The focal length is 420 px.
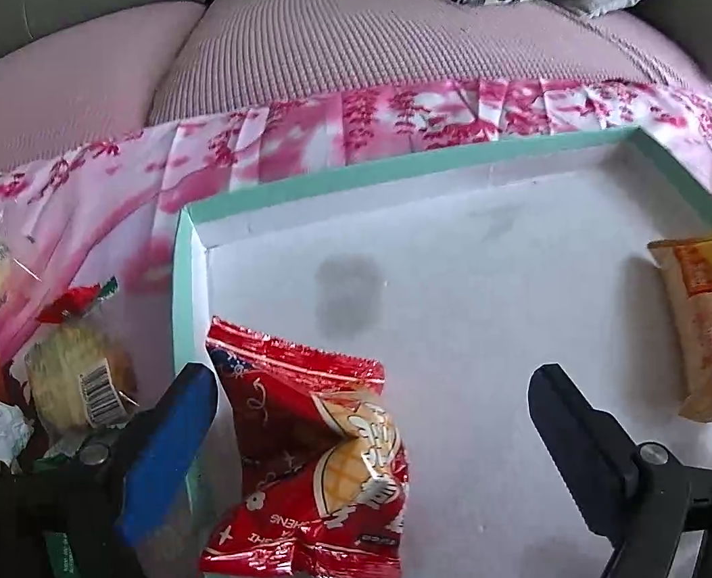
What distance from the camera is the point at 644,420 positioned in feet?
0.47

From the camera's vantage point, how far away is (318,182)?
0.20 metres

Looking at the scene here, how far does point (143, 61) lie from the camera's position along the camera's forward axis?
445 millimetres

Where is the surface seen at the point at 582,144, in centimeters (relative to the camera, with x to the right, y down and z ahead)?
(14.2, -8.8, 22.0)

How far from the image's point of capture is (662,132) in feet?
0.87

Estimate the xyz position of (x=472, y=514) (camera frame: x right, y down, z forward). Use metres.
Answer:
(0.041, 0.083, 0.131)

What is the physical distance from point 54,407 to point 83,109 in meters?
0.37

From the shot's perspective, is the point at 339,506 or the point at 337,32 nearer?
the point at 339,506

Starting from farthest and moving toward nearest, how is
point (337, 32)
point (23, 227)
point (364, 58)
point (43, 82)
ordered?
point (43, 82)
point (337, 32)
point (364, 58)
point (23, 227)

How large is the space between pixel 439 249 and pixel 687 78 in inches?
20.22

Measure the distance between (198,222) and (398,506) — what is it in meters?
0.15

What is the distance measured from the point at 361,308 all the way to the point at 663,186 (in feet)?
0.70

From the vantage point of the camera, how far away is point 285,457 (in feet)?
0.37

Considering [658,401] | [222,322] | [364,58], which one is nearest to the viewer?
[222,322]

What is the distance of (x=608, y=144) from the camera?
0.22m

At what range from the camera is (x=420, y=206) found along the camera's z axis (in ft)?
0.71

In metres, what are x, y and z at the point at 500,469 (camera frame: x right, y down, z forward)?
(0.053, 0.069, 0.140)

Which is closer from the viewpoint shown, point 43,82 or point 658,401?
point 658,401

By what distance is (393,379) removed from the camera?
163 millimetres

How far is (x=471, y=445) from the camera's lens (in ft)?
0.48

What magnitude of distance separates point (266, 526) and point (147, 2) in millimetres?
916

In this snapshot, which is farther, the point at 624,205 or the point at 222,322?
the point at 624,205

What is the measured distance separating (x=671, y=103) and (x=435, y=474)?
402mm
